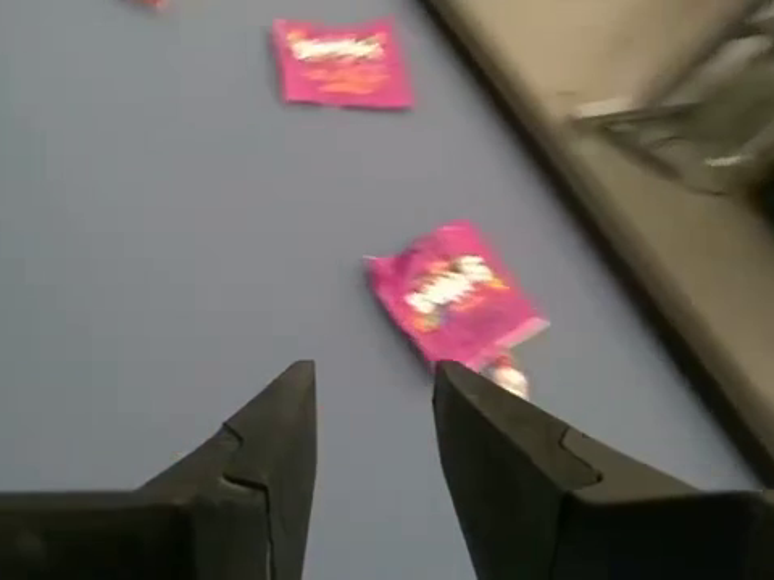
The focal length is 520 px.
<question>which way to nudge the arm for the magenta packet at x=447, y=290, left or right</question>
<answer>Right</answer>
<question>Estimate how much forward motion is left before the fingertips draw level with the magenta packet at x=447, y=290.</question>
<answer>About 0.151m</answer>
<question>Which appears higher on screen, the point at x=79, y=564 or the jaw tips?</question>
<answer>The jaw tips</answer>
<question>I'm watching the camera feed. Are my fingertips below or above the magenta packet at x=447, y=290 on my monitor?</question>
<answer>Below</answer>
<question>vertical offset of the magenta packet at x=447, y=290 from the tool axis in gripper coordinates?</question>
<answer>0.036m down</answer>
